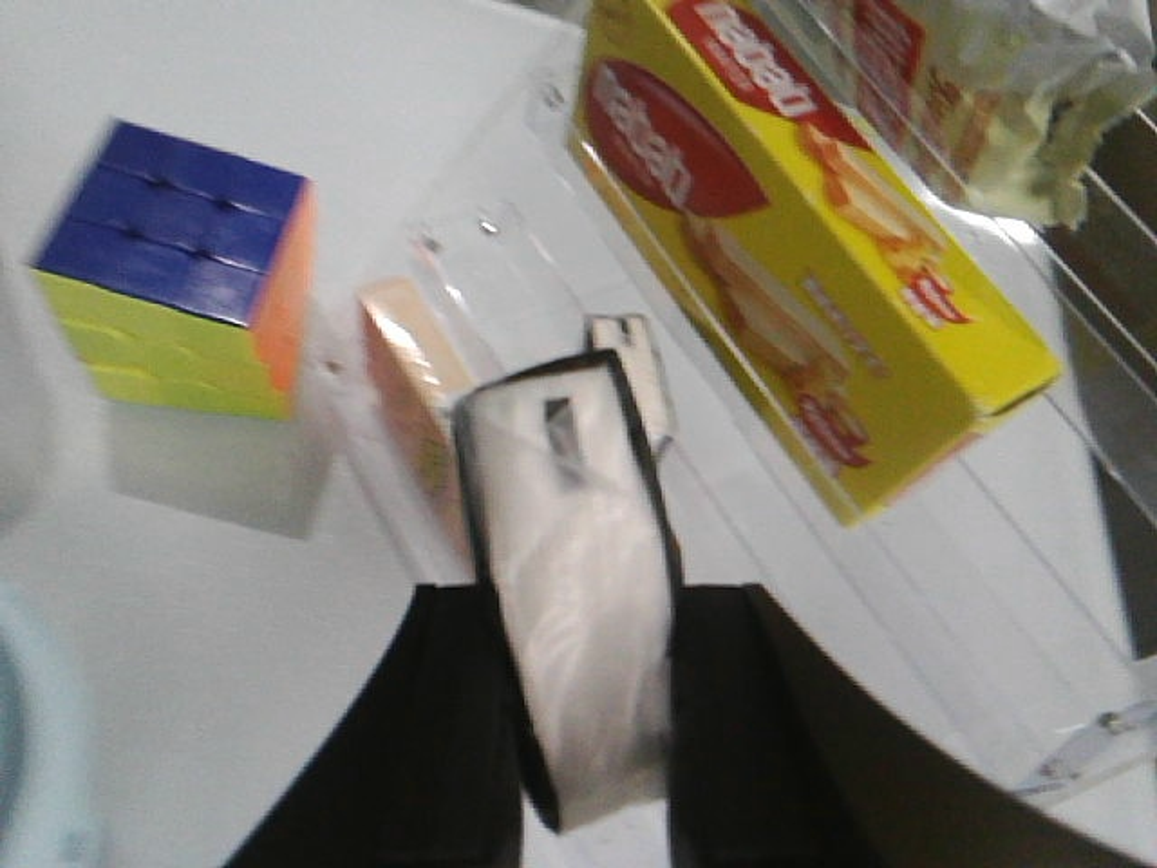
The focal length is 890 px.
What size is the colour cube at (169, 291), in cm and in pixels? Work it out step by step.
Physical size ≈ 12.5 cm
Edge pixels: (155, 405), (189, 141)
Size in pixels = √((189 - 155)² + (405 - 141)²) = 266 px
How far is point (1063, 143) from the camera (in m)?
0.26
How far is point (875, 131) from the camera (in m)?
0.29
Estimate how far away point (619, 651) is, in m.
0.10
